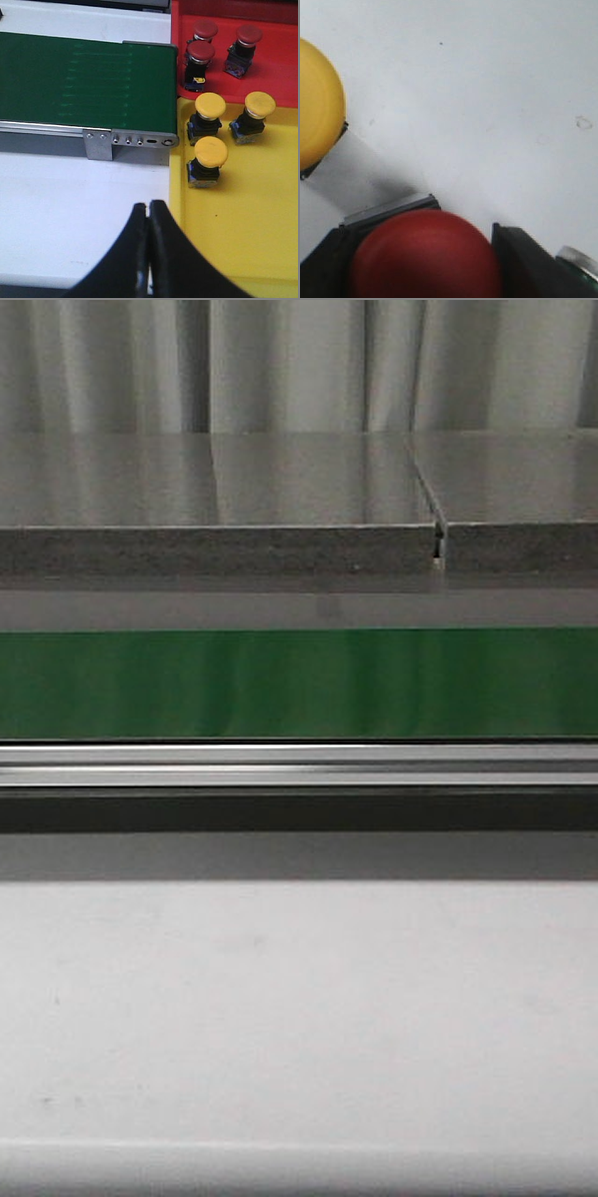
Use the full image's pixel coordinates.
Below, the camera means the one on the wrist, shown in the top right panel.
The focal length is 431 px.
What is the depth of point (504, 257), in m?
0.112
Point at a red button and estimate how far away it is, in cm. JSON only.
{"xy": [424, 291], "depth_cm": 10.0}
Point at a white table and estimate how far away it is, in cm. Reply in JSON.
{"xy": [537, 63], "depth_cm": 21.1}
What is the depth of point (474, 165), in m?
0.203
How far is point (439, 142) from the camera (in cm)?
20.0
